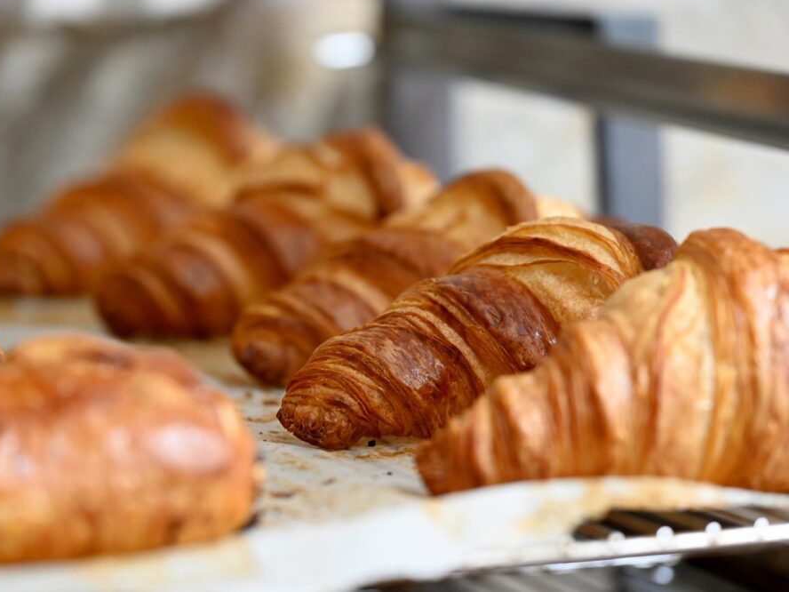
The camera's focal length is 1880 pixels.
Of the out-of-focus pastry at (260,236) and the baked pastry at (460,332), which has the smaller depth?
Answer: The baked pastry is in front.
